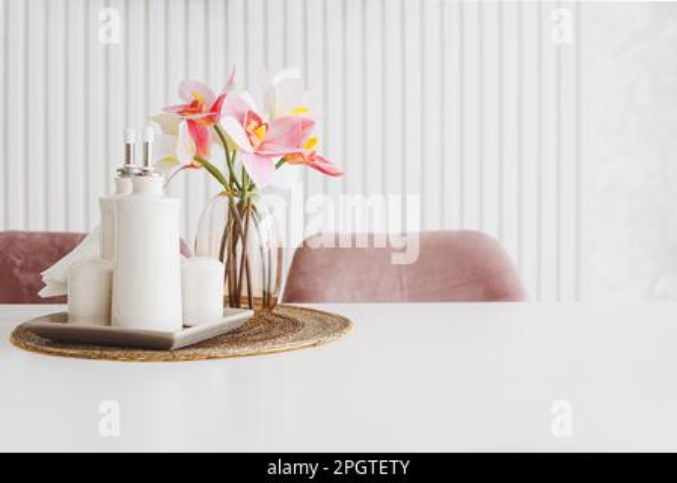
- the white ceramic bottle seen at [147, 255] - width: 0.07 m
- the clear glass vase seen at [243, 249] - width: 0.11 m
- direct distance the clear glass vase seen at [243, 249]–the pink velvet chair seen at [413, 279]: 0.64 m
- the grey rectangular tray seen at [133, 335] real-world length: 0.23 m
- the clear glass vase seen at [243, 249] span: 0.16 m
